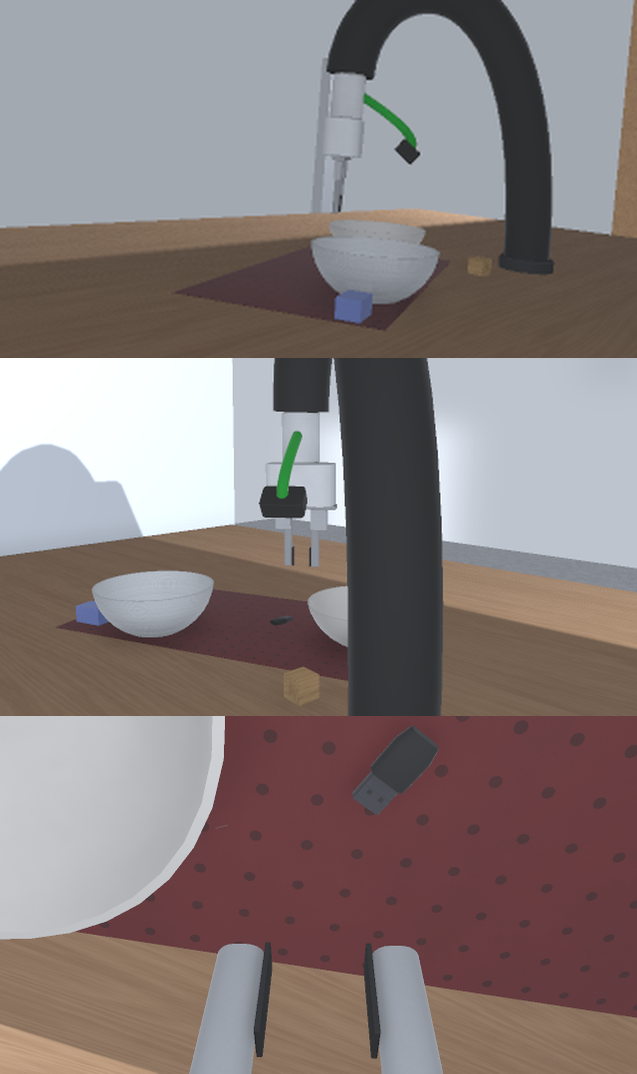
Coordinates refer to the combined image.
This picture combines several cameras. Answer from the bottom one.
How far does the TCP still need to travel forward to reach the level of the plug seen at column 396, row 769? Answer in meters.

About 0.074 m

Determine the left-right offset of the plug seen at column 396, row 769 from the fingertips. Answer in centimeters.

Right: 2.6 cm

